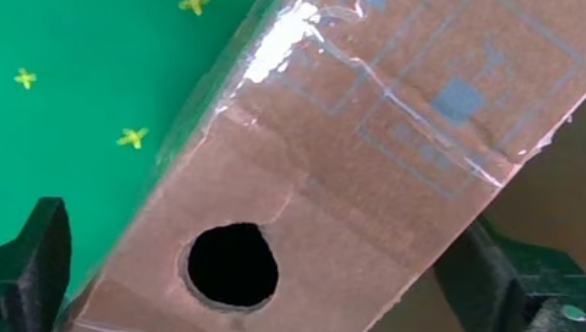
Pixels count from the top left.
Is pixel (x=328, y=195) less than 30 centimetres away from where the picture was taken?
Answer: yes
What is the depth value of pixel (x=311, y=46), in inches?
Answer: 4.1
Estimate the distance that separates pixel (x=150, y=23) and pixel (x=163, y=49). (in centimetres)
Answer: 1.6
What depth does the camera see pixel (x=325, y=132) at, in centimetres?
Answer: 11.0
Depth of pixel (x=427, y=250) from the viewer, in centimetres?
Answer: 11.9
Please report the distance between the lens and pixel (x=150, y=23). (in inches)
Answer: 13.6
